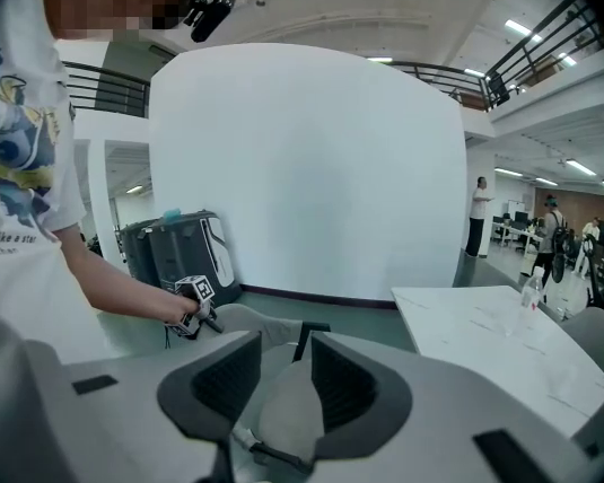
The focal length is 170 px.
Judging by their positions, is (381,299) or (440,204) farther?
(381,299)

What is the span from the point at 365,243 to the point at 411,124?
1154mm

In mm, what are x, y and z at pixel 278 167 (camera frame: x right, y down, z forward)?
(-225, -731, 1611)

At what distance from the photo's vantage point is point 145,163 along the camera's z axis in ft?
9.918

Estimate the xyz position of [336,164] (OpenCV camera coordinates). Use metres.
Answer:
(0.319, -0.695, 1.475)

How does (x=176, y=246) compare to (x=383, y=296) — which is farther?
(x=383, y=296)

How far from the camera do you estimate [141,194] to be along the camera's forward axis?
5168mm

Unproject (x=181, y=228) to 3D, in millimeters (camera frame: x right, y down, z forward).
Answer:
(-1029, -125, 1263)

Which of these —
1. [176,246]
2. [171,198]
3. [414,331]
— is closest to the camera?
[414,331]

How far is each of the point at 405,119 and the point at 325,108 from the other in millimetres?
713

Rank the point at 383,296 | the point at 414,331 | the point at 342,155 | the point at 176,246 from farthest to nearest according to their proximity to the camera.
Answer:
the point at 383,296, the point at 342,155, the point at 176,246, the point at 414,331

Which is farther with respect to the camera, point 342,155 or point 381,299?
point 381,299

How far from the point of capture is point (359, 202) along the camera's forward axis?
150.8cm

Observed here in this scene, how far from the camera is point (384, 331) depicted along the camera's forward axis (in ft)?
4.554

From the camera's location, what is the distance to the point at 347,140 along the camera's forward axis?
4.599ft

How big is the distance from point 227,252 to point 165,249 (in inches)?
26.82

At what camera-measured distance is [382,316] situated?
158.4cm

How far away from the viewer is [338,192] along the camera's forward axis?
1.534 m

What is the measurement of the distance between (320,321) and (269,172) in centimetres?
156.1

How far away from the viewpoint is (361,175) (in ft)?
4.744

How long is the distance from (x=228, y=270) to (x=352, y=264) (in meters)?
1.340

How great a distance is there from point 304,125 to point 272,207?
2.776ft

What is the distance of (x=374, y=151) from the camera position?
1.368m
